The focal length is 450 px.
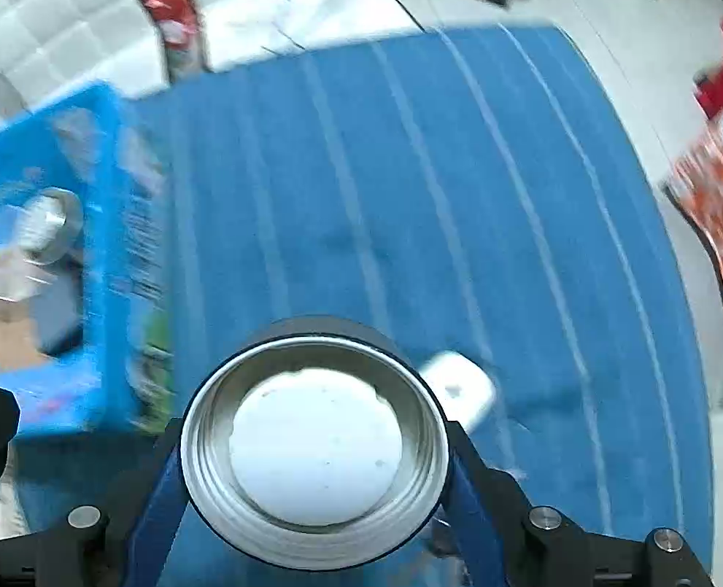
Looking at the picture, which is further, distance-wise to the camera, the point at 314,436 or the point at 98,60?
the point at 98,60

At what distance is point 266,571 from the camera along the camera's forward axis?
0.848ft

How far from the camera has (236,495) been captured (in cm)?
9.4

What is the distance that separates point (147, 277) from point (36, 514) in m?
0.240

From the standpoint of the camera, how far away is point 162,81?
0.773m

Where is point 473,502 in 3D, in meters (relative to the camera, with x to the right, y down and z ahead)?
(0.023, 0.041, 0.082)

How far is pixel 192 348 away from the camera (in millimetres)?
304

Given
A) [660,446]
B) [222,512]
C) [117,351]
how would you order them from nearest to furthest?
[222,512] < [117,351] < [660,446]

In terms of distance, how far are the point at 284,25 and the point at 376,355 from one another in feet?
2.923

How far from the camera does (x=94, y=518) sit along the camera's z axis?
64 mm

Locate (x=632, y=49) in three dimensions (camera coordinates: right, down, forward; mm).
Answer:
(1005, -878, 1231)

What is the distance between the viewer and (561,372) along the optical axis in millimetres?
281

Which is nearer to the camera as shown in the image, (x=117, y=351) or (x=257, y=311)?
(x=117, y=351)

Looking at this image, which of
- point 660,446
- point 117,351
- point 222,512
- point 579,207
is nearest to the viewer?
point 222,512

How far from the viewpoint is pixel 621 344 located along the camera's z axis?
28.1 centimetres

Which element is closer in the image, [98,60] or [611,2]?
[98,60]

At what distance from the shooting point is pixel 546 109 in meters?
0.333

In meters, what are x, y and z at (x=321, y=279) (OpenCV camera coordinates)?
(-0.028, -0.010, 0.310)

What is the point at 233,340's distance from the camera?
30.3cm

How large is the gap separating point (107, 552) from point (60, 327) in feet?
0.920

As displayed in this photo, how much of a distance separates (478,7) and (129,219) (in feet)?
5.049

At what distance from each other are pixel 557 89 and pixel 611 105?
0.053 m

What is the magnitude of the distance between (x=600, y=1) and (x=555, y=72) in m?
1.565
